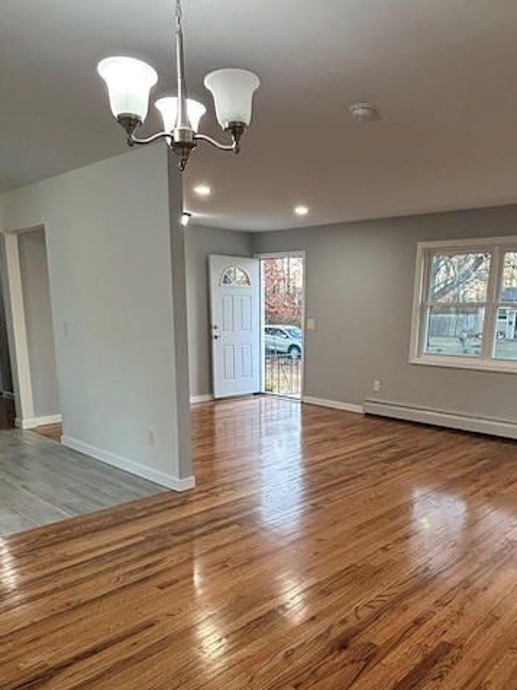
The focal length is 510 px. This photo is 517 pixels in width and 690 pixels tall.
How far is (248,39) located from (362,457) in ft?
11.4

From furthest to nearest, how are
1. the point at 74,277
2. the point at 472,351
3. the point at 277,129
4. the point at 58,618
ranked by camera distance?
1. the point at 472,351
2. the point at 74,277
3. the point at 277,129
4. the point at 58,618

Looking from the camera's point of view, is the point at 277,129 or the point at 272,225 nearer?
the point at 277,129

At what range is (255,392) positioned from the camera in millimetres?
8146

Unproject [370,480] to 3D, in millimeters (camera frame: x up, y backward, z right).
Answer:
(-1140, -4078, 931)

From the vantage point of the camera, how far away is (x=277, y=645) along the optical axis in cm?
200

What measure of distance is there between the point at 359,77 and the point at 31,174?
3.38 metres

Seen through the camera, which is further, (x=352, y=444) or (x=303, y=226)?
(x=303, y=226)

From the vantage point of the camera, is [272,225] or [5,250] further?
[272,225]

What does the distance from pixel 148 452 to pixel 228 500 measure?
34.1 inches

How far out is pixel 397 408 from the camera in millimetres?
6303

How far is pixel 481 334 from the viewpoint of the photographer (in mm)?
5760

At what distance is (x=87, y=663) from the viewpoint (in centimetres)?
194

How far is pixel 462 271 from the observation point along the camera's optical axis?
19.6 feet

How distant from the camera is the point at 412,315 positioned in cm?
631

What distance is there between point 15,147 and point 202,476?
2.77 meters

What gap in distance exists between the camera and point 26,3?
2.17 m

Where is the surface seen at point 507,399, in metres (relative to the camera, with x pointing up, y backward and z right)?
(-0.62, -5.45, 2.75)

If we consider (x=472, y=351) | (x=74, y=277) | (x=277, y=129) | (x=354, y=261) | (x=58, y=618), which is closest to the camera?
(x=58, y=618)

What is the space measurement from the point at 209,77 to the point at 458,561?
259 cm

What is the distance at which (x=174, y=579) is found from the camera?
8.47 feet

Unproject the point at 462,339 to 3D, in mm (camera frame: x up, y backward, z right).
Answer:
(23, -5977, 2419)

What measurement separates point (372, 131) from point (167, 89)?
4.10ft
